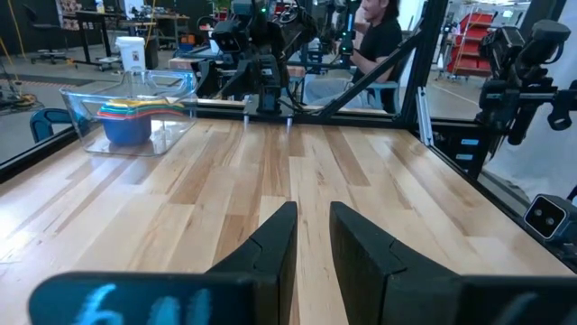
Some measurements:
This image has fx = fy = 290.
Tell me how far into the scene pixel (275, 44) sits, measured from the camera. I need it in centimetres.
62
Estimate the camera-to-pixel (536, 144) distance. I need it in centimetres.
251
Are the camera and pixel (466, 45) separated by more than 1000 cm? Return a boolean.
false
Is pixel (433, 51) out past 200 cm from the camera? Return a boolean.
false
